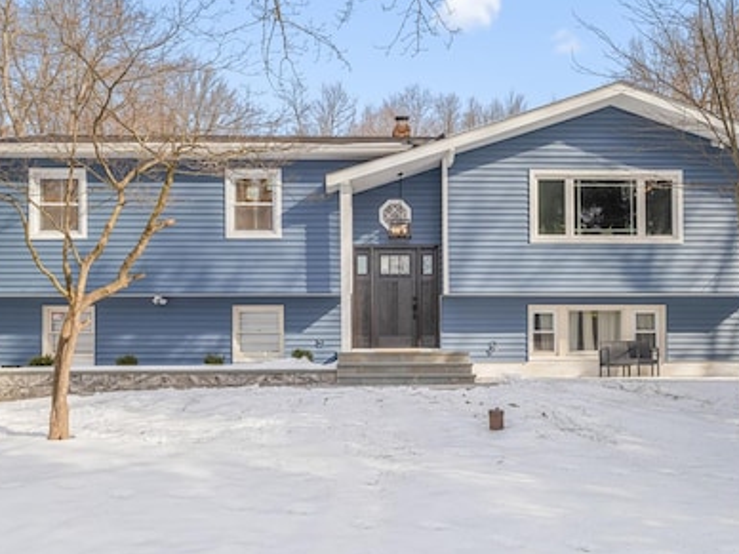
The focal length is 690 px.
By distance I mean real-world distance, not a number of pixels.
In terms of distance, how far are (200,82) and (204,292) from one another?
5.06 meters

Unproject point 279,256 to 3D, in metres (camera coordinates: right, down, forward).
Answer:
(-1.79, -0.40, 13.66)

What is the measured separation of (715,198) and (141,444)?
11759mm

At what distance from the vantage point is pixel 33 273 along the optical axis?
43.9 feet

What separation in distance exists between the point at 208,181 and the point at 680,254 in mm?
9388

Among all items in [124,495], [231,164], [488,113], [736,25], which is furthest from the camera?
[488,113]

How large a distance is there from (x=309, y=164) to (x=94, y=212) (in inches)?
170

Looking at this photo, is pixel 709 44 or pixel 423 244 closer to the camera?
pixel 709 44

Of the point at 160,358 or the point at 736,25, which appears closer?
the point at 736,25

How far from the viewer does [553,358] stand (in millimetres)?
13751

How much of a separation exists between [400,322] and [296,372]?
3.62m

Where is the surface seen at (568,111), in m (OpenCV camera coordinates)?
(3.85, -3.18, 13.49)

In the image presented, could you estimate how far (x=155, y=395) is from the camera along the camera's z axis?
10344 millimetres

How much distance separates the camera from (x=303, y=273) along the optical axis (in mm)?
13623

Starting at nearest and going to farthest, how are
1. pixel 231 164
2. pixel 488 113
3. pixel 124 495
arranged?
pixel 124 495 < pixel 231 164 < pixel 488 113

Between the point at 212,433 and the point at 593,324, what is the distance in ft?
29.4

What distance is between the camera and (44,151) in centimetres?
1314

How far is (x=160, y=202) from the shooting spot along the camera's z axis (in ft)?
27.5

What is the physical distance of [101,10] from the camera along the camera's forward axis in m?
9.16

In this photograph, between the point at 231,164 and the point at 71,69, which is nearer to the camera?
the point at 71,69

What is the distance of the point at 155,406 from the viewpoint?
31.0 feet

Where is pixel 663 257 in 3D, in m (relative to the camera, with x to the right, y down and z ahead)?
(5.75, -0.36, 13.49)

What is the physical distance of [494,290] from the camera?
1325cm
